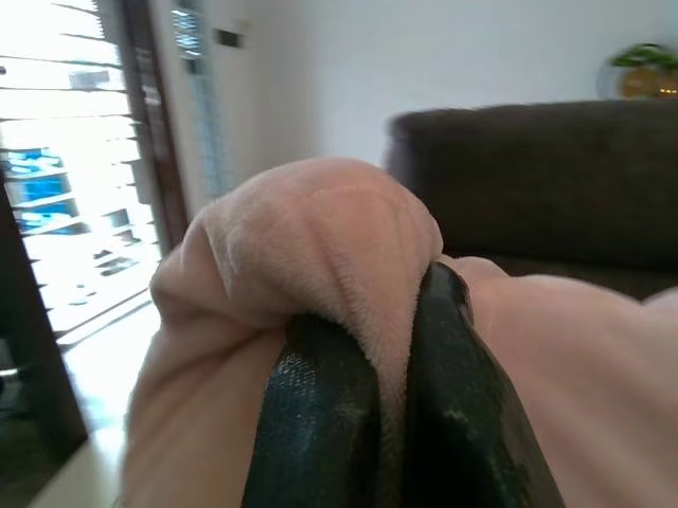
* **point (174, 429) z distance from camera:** 101 millimeters.
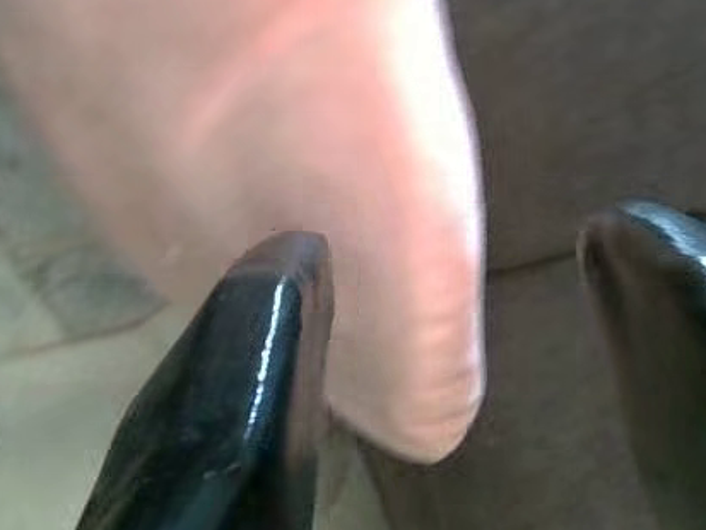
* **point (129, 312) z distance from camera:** 831 millimeters.
